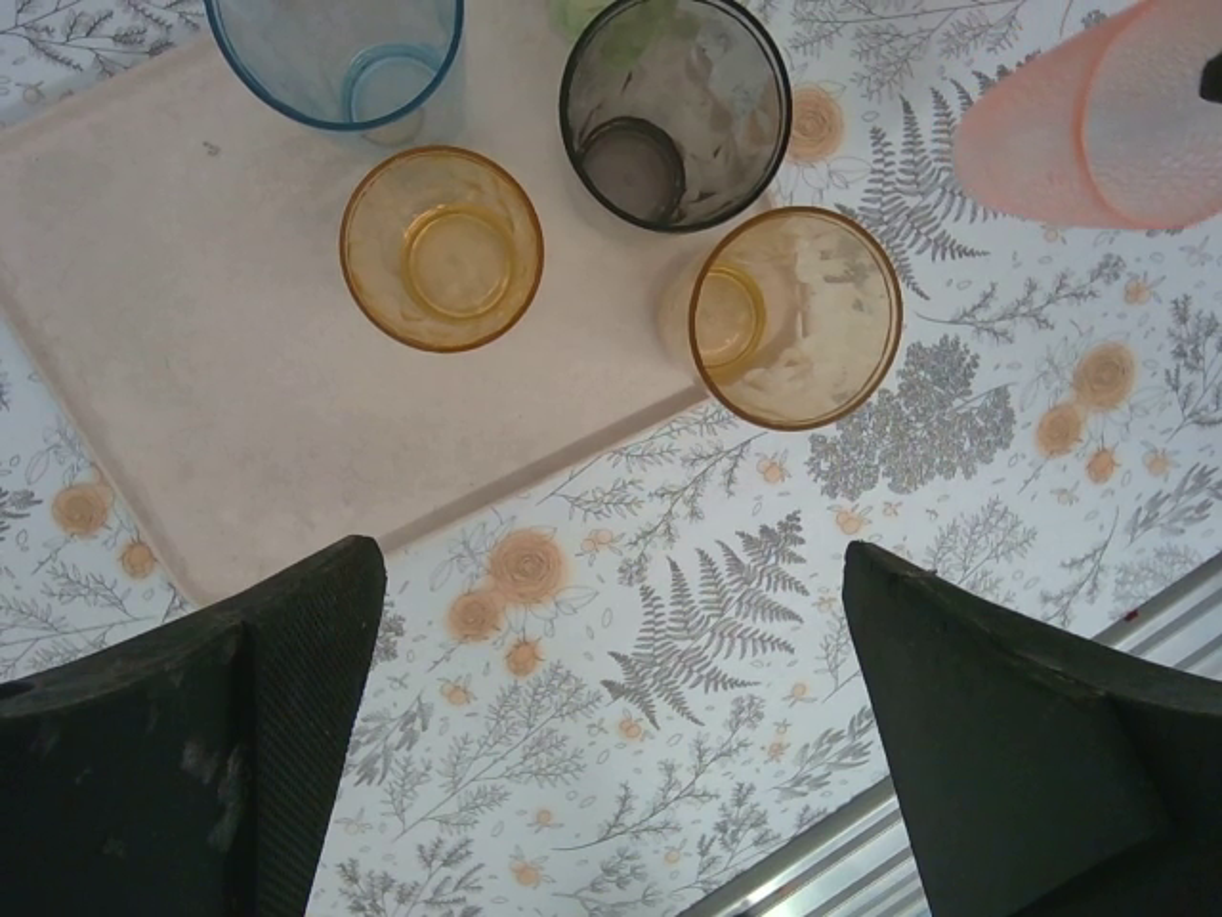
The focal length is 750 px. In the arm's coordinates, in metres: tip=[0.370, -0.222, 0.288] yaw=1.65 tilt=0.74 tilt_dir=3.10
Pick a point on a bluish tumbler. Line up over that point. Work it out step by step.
Bluish tumbler: at (367, 67)
Where the gripper would land: (563, 426)
Offset right in the image ~ -0.098 m
Offset up in the image ~ 0.183 m
Image right, in the arm's axes = (cos(yaw), sin(yaw)) = (cos(1.65), sin(1.65)) = (-0.079, 0.997)
Image up, in the arm's axes = (-sin(yaw), cos(yaw)) = (-0.997, -0.079)
Move = offset right * image right + offset up * image up = -0.098 * (-0.079, 0.997) + 0.183 * (-0.997, -0.079) = (-0.175, -0.112) m
New position = tip + move = (0.370, -0.222) + (-0.175, -0.112) = (0.195, -0.334) m
Distance to move = sqrt((-0.175)**2 + (-0.112)**2) = 0.208 m
Lined up to begin with (within 0.02 m)? 0.208 >= 0.02, so no
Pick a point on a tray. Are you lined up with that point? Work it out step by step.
Tray: at (260, 428)
Where the gripper would land: (563, 426)
Offset right in the image ~ -0.163 m
Offset up in the image ~ 0.001 m
Image right, in the arm's axes = (cos(yaw), sin(yaw)) = (cos(1.65), sin(1.65)) = (-0.079, 0.997)
Image up, in the arm's axes = (-sin(yaw), cos(yaw)) = (-0.997, -0.079)
Move = offset right * image right + offset up * image up = -0.163 * (-0.079, 0.997) + 0.001 * (-0.997, -0.079) = (0.012, -0.163) m
New position = tip + move = (0.370, -0.222) + (0.012, -0.163) = (0.382, -0.385) m
Distance to move = sqrt(0.012**2 + (-0.163)**2) = 0.163 m
Lined up (within 0.02 m)? 0.163 >= 0.02, so no
